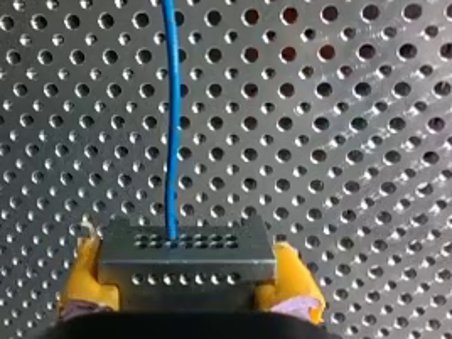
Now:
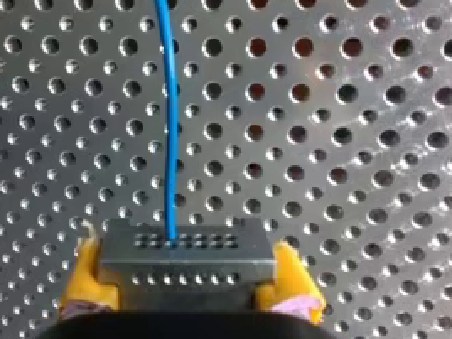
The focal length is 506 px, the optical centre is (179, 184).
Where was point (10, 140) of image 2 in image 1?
[41, 137]
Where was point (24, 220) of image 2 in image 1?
[52, 205]
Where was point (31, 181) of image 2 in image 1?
[58, 171]
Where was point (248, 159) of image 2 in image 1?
[245, 145]
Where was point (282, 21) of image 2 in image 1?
[270, 31]
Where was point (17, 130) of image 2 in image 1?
[47, 128]
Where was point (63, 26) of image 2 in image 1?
[87, 39]
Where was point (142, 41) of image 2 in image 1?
[155, 50]
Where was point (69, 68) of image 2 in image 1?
[93, 74]
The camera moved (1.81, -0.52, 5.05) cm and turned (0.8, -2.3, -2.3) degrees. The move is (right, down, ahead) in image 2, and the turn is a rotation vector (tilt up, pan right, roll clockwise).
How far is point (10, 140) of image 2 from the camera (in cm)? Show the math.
Match in image 1: (41, 137)
Lens distortion: small
Without the rotation = (41, 137) rotated by (-0.8, 2.3, 2.3) degrees = (65, 140)
Shift in x = 65 − 10 = 55 px
Pixels from centre = 65 − 179 = -114 px
Depth = (focal length × move right − pixels from centre × move ahead) / shift = (506 × 1.81 − (-114) × 5.05) / 55 = (915.86 − (-575.7)) / 55 = 1491.56 / 55 = 27.1 cm
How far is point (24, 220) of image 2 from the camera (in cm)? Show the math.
Match in image 1: (52, 205)
Lens distortion: small
Without the rotation = (52, 205) rotated by (-0.8, 2.3, 2.3) degrees = (72, 207)
Shift in x = 72 − 24 = 48 px
Pixels from centre = 72 − 179 = -107 px
Depth = (focal length × move right − pixels from centre × move ahead) / shift = (506 × 1.81 − (-107) × 5.05) / 48 = (915.86 − (-540.35)) / 48 = 1456.21 / 48 = 30.3 cm
